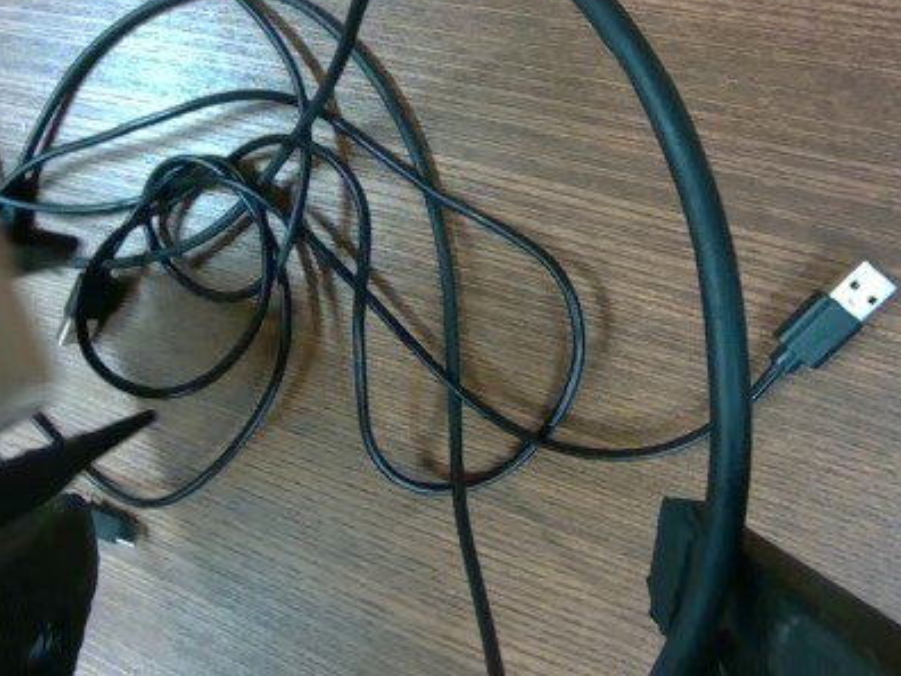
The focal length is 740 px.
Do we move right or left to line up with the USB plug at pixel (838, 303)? right
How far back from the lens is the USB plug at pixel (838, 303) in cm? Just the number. 19.0
